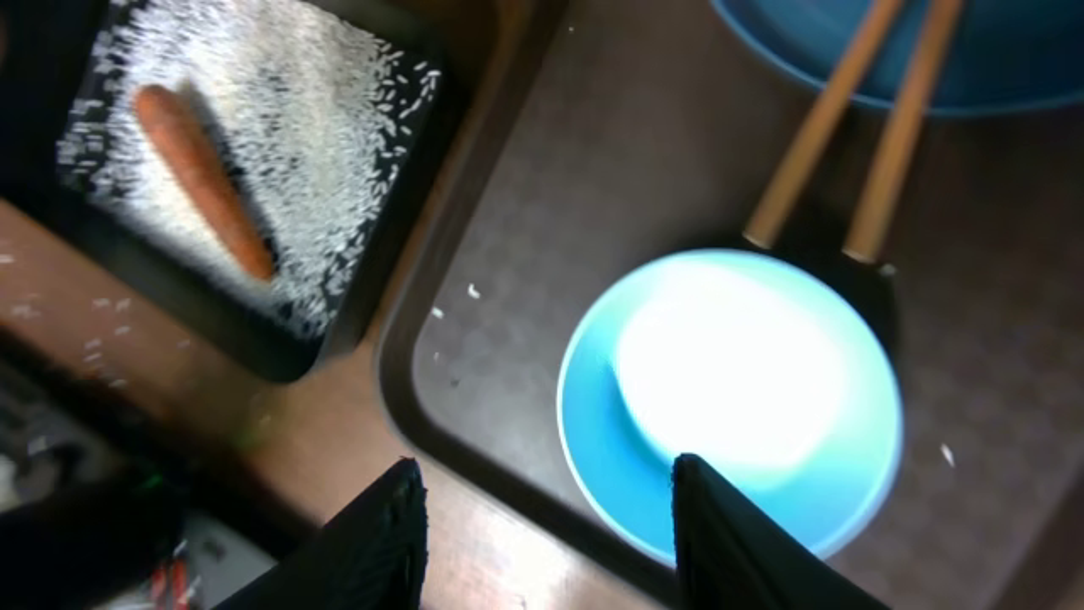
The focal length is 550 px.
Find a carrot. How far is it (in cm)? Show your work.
Location: (171, 127)
Edges: (144, 86), (271, 277)
Apparent size = √((271 - 144)² + (277 - 86)²) = 229 px
Real size ≈ 12.6 cm
Distance = focal length · real size / apparent size = 550 · 12.6 / 229 = 30.3 cm
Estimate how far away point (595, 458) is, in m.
0.23
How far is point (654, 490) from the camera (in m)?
0.24
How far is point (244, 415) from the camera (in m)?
0.32
